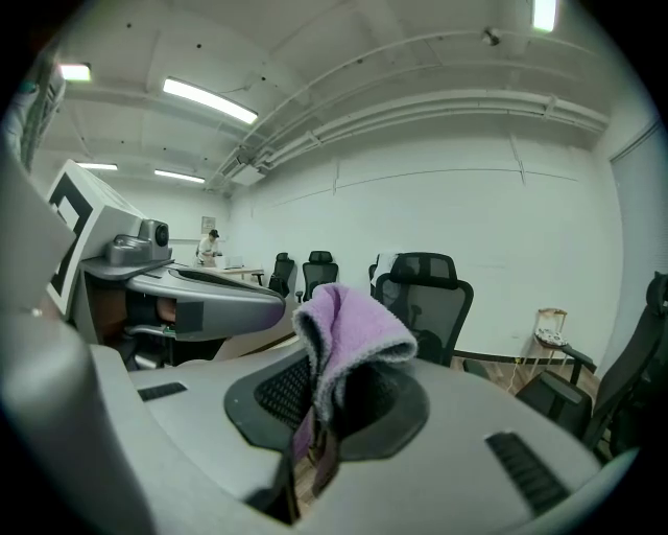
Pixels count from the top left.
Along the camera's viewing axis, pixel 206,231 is 394 cm out.
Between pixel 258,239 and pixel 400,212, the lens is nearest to pixel 400,212.
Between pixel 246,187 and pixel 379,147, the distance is 368 cm.
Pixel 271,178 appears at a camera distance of 315 cm.
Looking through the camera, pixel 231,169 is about 266 cm away.
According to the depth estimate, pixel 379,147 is 187 cm from the camera.
